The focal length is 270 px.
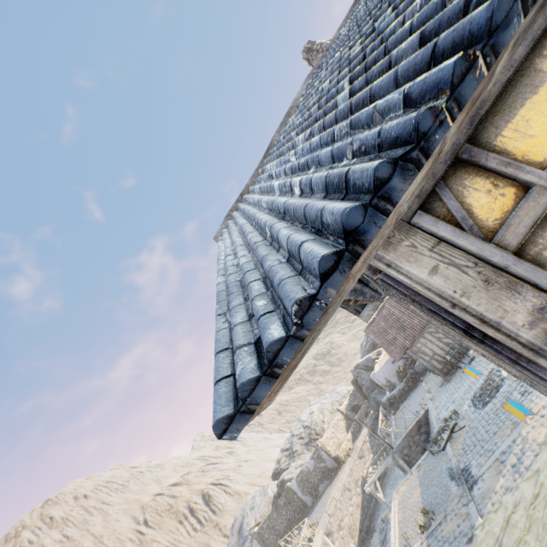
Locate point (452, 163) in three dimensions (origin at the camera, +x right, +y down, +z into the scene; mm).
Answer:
(925, -567, 1413)

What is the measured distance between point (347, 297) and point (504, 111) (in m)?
1.32

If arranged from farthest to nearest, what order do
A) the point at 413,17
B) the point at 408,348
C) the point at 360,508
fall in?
the point at 360,508, the point at 408,348, the point at 413,17

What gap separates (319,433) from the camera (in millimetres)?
38312

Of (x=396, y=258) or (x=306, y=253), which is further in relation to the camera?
(x=396, y=258)

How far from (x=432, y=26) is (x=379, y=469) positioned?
24.5m

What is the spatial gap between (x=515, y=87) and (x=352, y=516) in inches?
1247

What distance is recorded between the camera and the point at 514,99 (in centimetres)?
134

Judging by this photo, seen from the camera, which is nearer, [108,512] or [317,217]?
[317,217]

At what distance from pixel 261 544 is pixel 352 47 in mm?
42630

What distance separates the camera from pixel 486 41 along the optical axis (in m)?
0.86

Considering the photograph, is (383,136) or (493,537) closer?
(383,136)

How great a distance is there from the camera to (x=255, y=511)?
112 feet

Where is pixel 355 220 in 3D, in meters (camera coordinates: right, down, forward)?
(0.29, -0.19, 0.98)

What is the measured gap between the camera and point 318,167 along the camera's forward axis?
1832mm

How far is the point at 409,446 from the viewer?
18516 millimetres

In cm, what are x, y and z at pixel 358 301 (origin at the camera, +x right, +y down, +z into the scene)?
(88, 29, 283)

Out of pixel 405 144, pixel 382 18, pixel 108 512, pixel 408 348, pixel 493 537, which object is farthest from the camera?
pixel 108 512

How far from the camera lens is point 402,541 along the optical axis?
442 inches

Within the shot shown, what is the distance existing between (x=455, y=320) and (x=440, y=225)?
1.85 feet

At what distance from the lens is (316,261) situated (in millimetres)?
957

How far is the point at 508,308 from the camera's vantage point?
1.27 m

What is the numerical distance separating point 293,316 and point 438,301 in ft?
2.82
